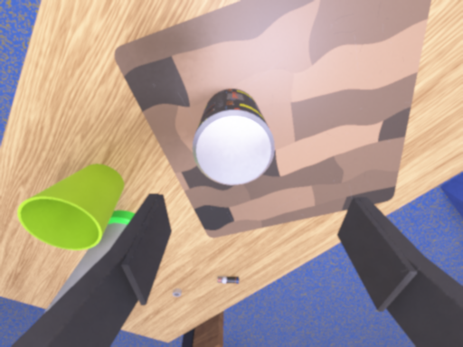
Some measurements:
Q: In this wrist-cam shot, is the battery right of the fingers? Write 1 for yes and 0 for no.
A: 0
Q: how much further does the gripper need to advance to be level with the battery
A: 18.8 cm
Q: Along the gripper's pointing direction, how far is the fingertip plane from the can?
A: 9.0 cm
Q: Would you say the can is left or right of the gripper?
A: left
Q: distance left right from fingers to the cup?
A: 24.7 cm left
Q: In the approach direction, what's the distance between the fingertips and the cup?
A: 13.0 cm
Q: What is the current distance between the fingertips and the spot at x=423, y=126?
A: 33.4 cm
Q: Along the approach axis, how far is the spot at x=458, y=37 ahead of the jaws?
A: 21.1 cm
